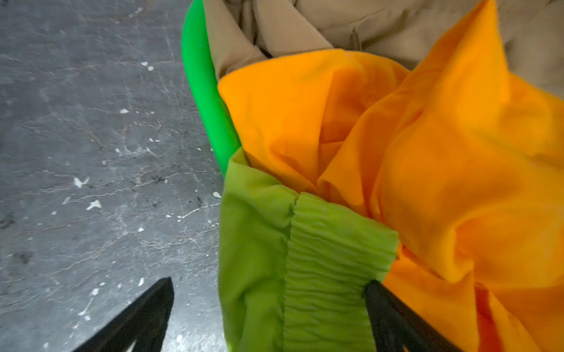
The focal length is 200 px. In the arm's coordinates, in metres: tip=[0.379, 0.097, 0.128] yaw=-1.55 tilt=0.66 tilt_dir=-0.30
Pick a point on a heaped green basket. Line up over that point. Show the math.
Heaped green basket: pixel (196, 57)
Where the gripper would land: (240, 244)
Offset right in the image ≈ -0.040 m
Offset up in the image ≈ 0.127 m
Image right, in the arm's axes = (cos(yaw), sin(yaw)) = (cos(-1.55), sin(-1.55)) = (0.021, -1.000)
Image up, in the arm's axes = (-sin(yaw), cos(yaw)) = (1.000, 0.021)
Move = offset right * image right + offset up * image up = -0.040 * (0.021, -1.000) + 0.127 * (1.000, 0.021) = (0.126, 0.043) m
Goal = tip + move = (0.379, 0.097) + (0.126, 0.043) = (0.505, 0.140) m
Distance to move = sqrt(0.126^2 + 0.043^2) = 0.133 m
Lined up before moving (within 0.02 m)? 0.133 >= 0.02, so no
